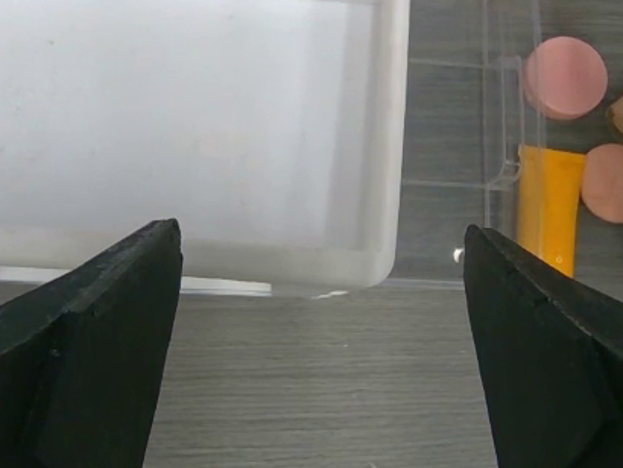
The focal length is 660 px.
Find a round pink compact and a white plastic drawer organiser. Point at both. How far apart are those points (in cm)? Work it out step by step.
Round pink compact: pixel (566, 75), depth ≈ 43.8 cm
White plastic drawer organiser: pixel (60, 41), depth ≈ 21.6 cm
Difference across the image ≈ 24.7 cm
Depth difference = 43.8 − 21.6 = 22.2 cm
Straight-line distance = √(difference across the image² + depth difference²) = √(24.7² + 22.2²) = 33.2 cm
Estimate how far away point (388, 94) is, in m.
0.200
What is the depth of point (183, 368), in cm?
39.2
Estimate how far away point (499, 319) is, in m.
0.118
